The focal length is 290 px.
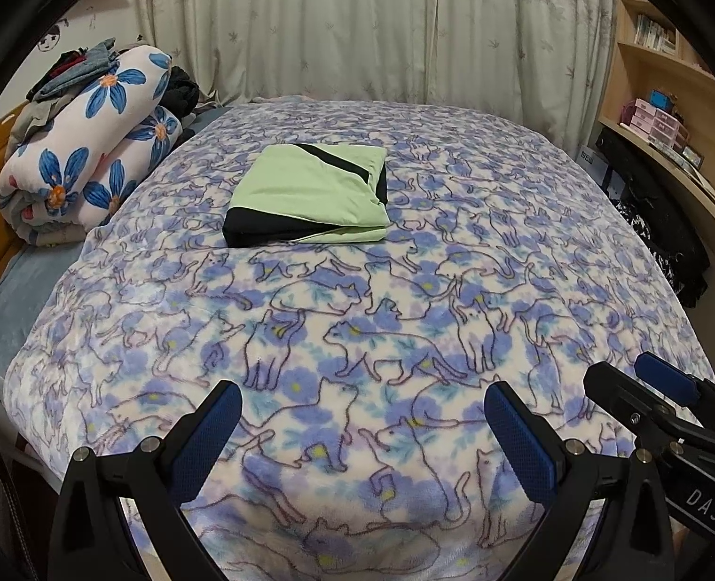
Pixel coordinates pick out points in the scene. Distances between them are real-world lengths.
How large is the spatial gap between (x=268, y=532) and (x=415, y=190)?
60.1 cm

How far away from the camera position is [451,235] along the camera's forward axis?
18.78 inches

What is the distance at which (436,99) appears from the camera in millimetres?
1160

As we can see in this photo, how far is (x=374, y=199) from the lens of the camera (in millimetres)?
451

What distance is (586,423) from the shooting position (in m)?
0.238

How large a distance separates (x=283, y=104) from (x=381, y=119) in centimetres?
48.2

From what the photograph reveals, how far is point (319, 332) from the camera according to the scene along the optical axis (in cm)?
33.1

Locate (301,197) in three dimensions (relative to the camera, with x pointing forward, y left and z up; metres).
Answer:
(0.479, 0.098, 0.163)

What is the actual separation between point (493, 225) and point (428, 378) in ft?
1.156

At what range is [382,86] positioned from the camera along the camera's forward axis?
1.155 m

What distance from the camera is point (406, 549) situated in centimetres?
15.9

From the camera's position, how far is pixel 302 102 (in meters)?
1.079

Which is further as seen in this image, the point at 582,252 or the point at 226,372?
the point at 582,252

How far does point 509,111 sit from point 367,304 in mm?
1450

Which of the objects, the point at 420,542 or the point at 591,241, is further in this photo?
the point at 591,241

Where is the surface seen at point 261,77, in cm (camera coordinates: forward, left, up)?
(111.7, 48.5, 108.2)

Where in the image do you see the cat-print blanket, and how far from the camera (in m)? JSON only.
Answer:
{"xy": [408, 312], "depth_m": 0.360}

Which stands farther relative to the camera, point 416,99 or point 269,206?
point 416,99
